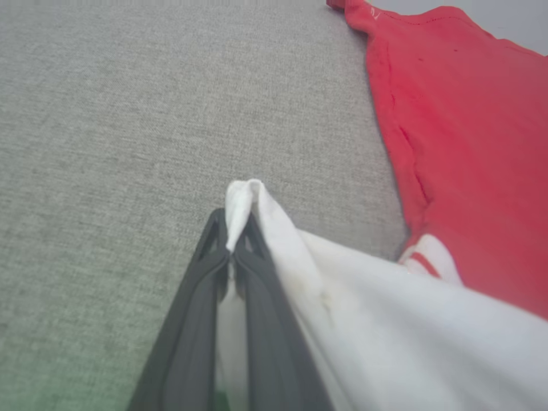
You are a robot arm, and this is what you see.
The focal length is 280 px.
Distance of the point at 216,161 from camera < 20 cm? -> Yes
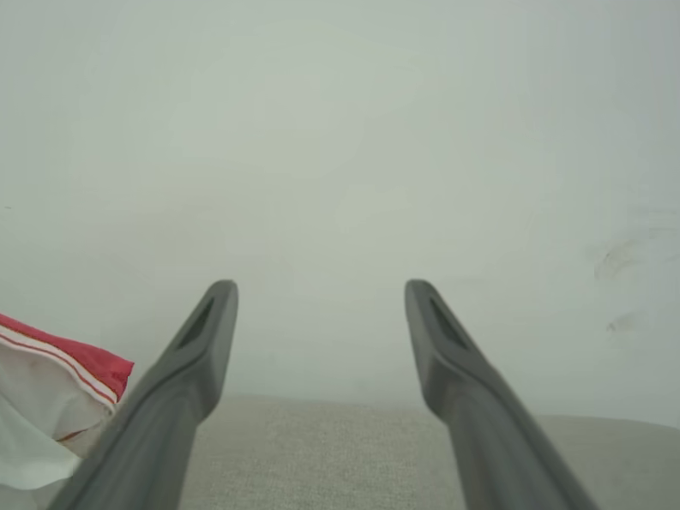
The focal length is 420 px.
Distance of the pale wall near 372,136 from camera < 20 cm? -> No
